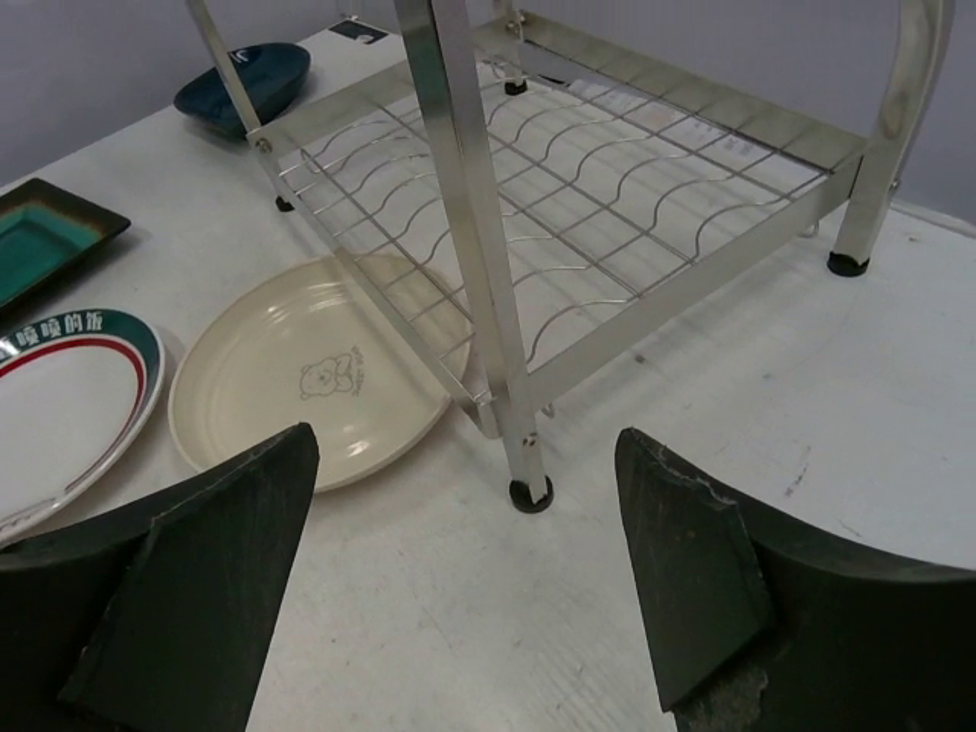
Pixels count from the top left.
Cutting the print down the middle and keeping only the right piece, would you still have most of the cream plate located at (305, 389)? no
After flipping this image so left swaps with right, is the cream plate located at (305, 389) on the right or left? right
